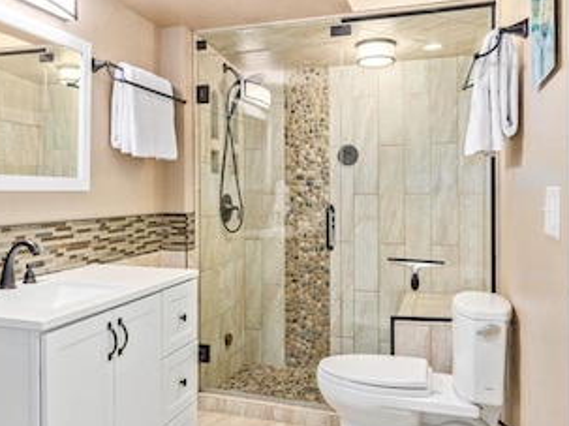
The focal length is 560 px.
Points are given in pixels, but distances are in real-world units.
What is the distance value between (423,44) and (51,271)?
226 centimetres

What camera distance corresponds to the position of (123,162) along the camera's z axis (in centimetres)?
275

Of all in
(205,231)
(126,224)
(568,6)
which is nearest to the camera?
(568,6)

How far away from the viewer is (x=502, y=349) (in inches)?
91.2

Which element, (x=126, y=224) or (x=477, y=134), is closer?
(x=477, y=134)

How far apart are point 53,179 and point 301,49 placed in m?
1.72

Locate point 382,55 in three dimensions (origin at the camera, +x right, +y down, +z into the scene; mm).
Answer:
(537, -897, 3224)

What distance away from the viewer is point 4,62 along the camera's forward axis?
76.8 inches

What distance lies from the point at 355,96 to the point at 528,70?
1507 mm

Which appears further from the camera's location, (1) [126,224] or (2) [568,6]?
(1) [126,224]

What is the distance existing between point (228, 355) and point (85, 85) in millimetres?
1890

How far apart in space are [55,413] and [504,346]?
1.68 metres

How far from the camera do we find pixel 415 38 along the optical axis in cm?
311

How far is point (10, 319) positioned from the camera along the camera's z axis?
1457 millimetres

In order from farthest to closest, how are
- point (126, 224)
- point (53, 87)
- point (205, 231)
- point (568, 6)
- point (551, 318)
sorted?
point (205, 231)
point (126, 224)
point (53, 87)
point (551, 318)
point (568, 6)

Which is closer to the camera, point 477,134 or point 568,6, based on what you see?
point 568,6

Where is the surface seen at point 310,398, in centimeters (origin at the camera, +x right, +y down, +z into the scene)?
(13, 103, 319)

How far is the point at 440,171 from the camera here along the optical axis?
3.21m

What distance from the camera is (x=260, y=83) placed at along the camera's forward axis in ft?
11.4

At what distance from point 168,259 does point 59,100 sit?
1.22 metres

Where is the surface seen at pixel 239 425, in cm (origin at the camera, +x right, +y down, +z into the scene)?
(-25, 113, 302)

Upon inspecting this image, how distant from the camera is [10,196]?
6.55 ft

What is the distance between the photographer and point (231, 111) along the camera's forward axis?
3443 millimetres
